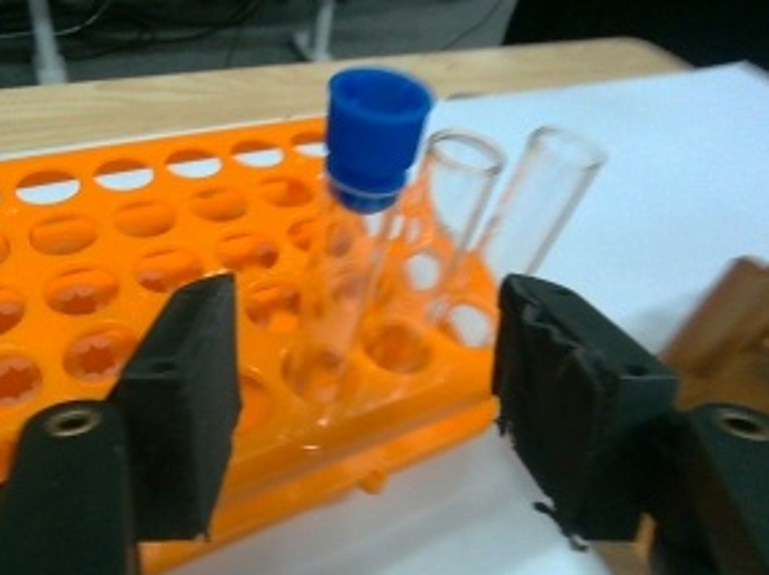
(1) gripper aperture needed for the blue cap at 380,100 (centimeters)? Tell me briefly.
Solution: It measures about 1.4 centimetres.
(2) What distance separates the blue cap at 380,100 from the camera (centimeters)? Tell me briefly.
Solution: Estimated at 9.1 centimetres.
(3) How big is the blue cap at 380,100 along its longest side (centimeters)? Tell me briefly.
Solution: About 2.2 centimetres, I think.
